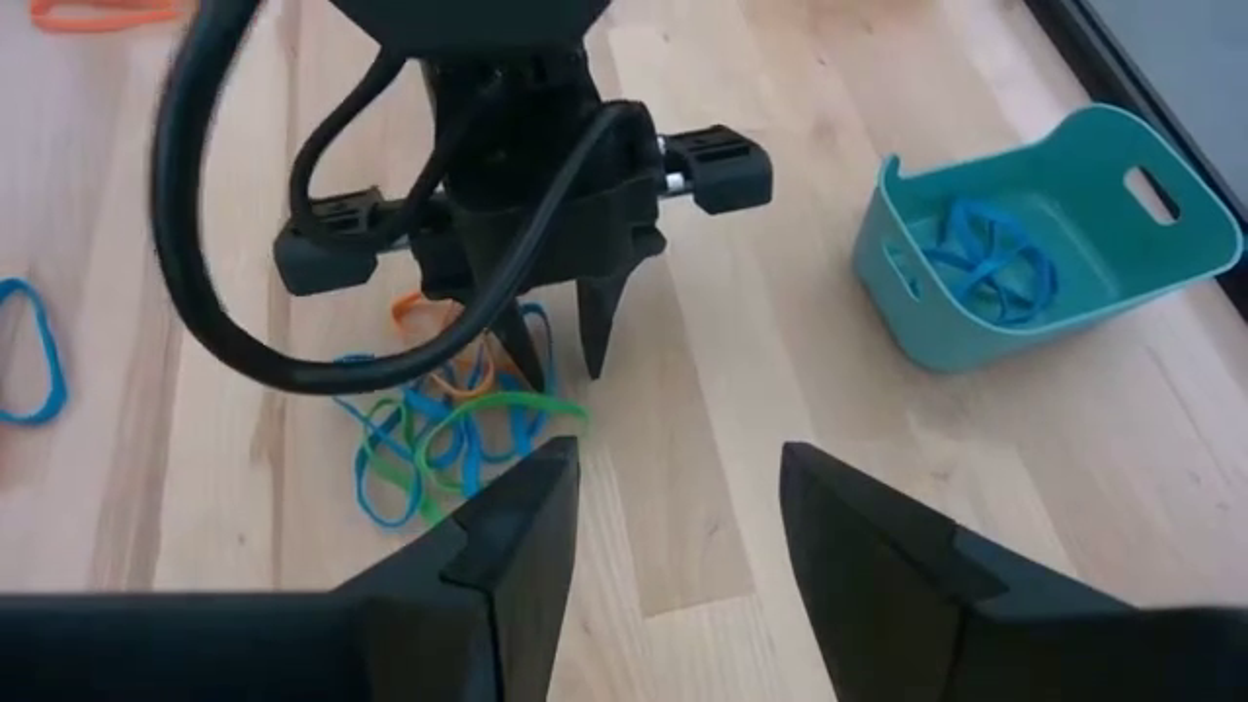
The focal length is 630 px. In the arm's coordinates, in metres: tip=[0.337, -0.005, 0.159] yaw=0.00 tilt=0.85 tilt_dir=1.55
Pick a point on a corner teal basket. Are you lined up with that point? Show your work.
Corner teal basket: pixel (1124, 256)
Where the gripper would land if it went straight down: (647, 589)
Offset right in the image ~ 0.252 m
Offset up in the image ~ 0.163 m
Image right, in the arm's axes = (cos(yaw), sin(yaw)) = (cos(0.00), sin(0.00)) = (1.000, 0.000)
Image up, in the arm's axes = (-sin(yaw), cos(yaw)) = (0.000, 1.000)
Move = offset right * image right + offset up * image up = 0.252 * (1.000, 0.000) + 0.163 * (0.000, 1.000) = (0.252, 0.163) m
Goal = tip + move = (0.337, -0.005) + (0.252, 0.163) = (0.589, 0.158) m
Distance to move = sqrt(0.252**2 + 0.163**2) = 0.300 m
Lined up (within 0.02 m)? 0.300 >= 0.02, so no
